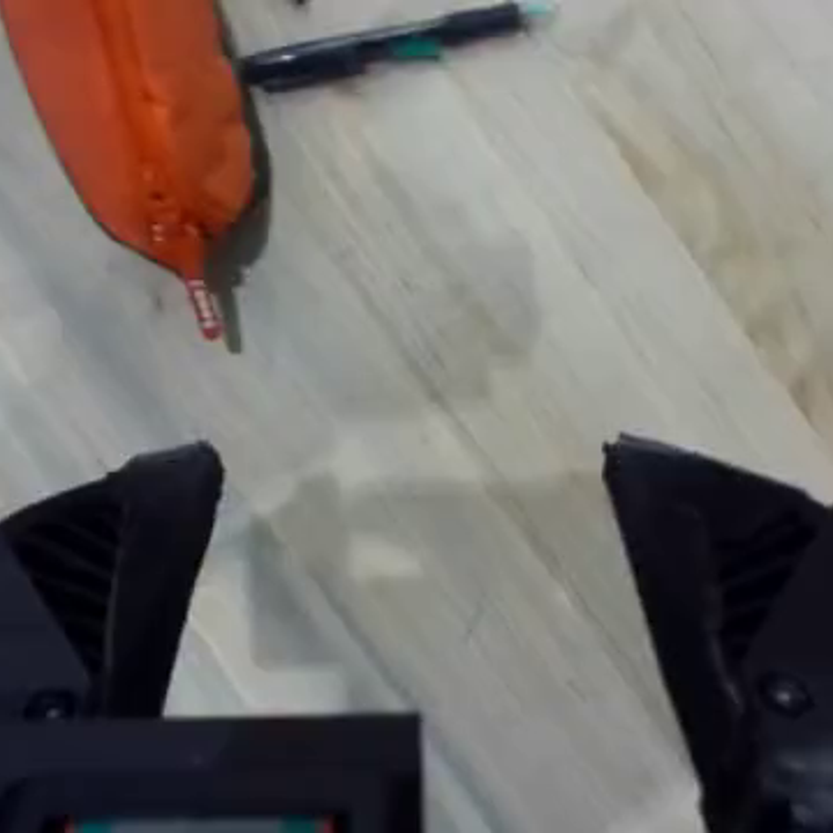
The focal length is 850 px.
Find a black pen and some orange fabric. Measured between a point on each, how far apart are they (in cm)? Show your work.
Black pen: at (329, 59), depth ≈ 37.7 cm
Orange fabric: at (123, 61), depth ≈ 29.6 cm
Offset in the image plane ≈ 7.3 cm
Depth offset = 37.7 - 29.6 = 8.1 cm
Straight-line distance = √(offset in the image plane² + depth offset²) = √(7.3² + 8.1²) = 10.9 cm
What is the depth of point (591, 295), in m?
0.385
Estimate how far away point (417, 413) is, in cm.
38.2
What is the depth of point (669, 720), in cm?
38.1
